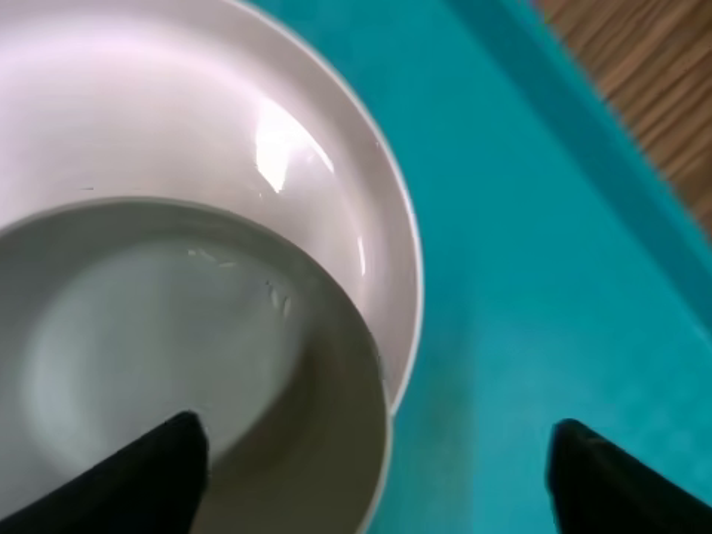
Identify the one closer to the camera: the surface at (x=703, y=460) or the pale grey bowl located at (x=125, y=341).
pale grey bowl located at (x=125, y=341)
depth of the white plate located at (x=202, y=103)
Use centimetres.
15.7
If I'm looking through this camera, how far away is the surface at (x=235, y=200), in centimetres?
16.3
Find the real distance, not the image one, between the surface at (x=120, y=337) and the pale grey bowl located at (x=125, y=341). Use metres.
0.002
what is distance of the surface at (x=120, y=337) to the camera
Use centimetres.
16.2
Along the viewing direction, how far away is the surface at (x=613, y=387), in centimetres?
19.5
